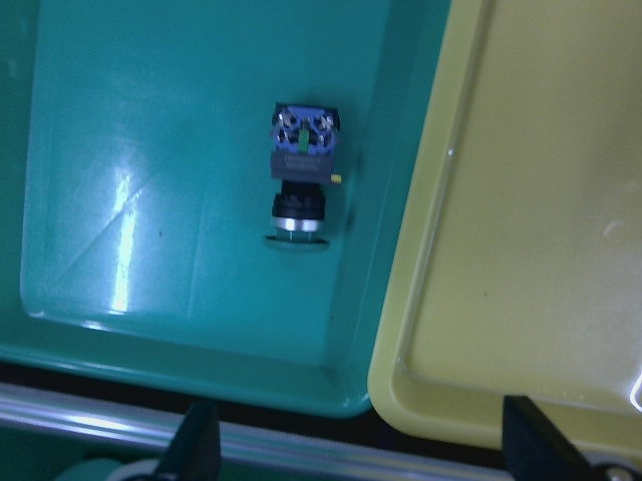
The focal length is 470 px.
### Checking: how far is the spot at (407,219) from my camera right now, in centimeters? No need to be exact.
25cm

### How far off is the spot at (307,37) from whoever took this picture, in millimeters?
255mm

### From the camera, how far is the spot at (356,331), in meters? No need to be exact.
0.29m

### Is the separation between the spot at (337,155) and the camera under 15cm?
no

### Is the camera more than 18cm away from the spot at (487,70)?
yes

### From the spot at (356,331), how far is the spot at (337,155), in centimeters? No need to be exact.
11cm

